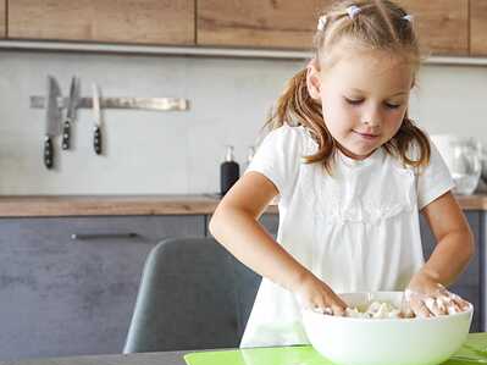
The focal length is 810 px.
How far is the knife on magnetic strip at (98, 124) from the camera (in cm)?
289.8
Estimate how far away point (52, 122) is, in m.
2.852
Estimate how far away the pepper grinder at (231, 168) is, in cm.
277.7
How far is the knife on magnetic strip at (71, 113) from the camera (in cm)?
287.7
